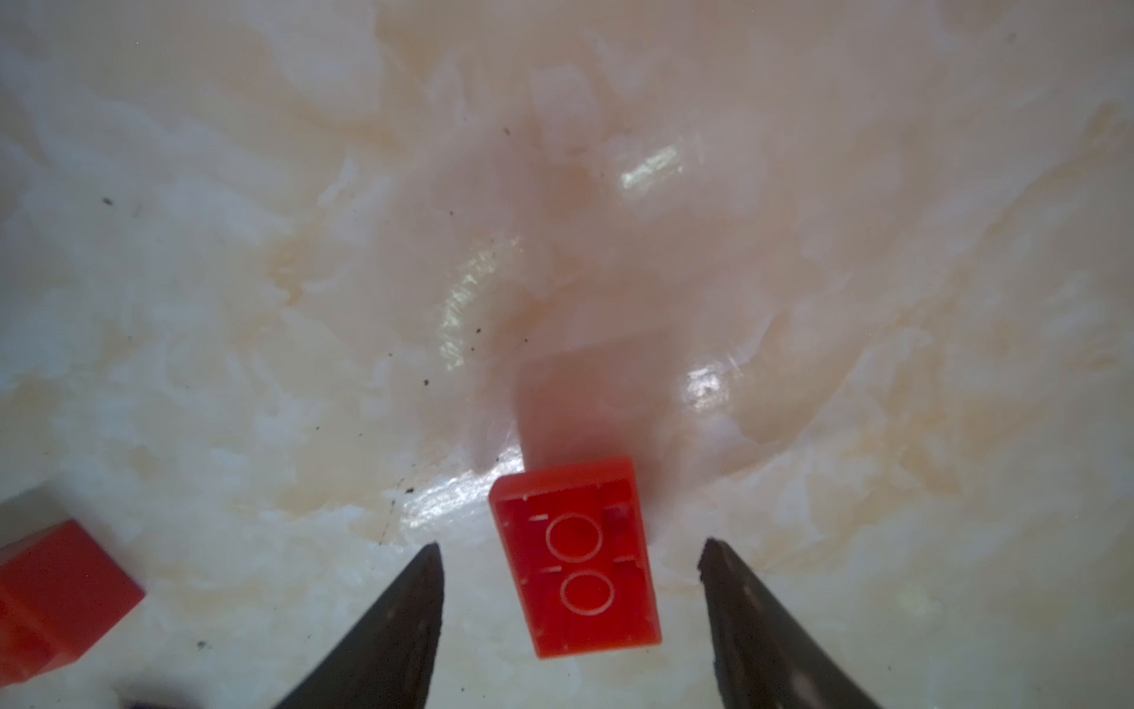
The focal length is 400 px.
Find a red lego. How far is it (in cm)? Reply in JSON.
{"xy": [569, 513], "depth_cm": 8.9}
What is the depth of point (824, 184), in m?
0.086
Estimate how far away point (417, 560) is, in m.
0.084
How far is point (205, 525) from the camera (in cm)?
11.9
